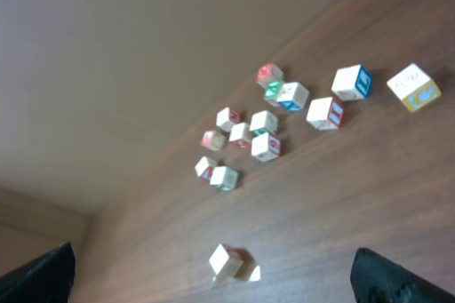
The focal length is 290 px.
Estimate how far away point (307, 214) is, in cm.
34.8
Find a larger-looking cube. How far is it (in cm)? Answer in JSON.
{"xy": [414, 88], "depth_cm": 27.6}
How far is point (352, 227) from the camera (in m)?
0.299
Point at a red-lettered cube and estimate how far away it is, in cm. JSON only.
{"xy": [212, 142], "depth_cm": 54.9}
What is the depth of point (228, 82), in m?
0.607
